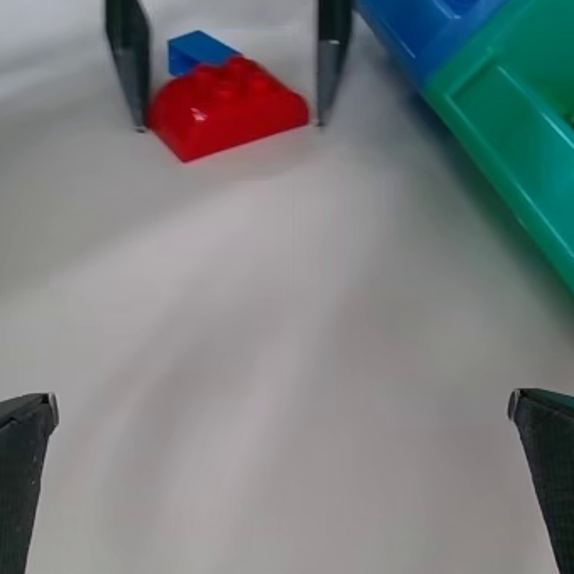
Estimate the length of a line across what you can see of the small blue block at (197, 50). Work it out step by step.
Real span ~ 2.5 cm
Edge pixels: (169, 58), (223, 44)
Apparent span = sqrt((223 - 169)**2 + (58 - 44)**2) = 56 px
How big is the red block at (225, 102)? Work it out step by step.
Real span ~ 5.7 cm
Edge pixels: (151, 126), (283, 85)
Apparent span = sqrt((283 - 151)**2 + (126 - 85)**2) = 138 px
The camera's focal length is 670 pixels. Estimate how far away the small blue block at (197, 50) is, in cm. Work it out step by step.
Depth = focal length * real span / apparent span = 670 * 2.5 / 56 = 29.9 cm
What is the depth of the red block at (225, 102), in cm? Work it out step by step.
Depth = focal length * real span / apparent span = 670 * 5.7 / 138 = 27.7 cm
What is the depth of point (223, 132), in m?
0.271
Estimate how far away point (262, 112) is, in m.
0.275
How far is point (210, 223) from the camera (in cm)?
25.9
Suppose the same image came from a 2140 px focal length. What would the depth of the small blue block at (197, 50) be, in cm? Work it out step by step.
Depth = focal length * real span / apparent span = 2140 * 2.5 / 56 = 95.5 cm
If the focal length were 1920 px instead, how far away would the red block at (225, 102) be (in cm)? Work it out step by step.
Depth = focal length * real span / apparent span = 1920 * 5.7 / 138 = 79.3 cm
